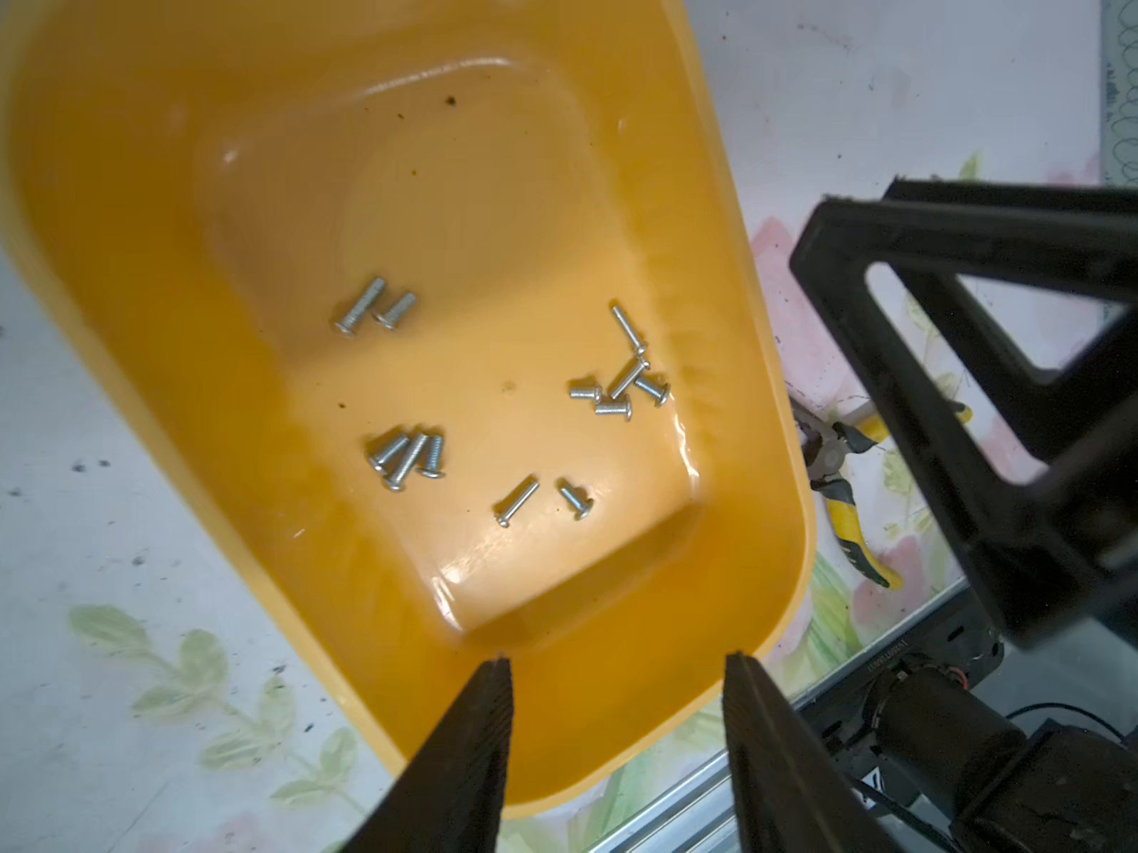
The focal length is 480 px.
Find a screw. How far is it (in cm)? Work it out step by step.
Pixel: (353, 315)
Endpoints: (341, 331), (385, 283)
Span in pixels = √((385 − 341)² + (331 − 283)²) = 65 px
Physical span ≈ 2.2 cm
Distance from the camera = focal length × physical span / span in pixels = 480 × 2.2 / 65 = 16.2 cm
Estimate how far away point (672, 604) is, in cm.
21.9
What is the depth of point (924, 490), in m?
0.089
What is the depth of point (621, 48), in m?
0.150
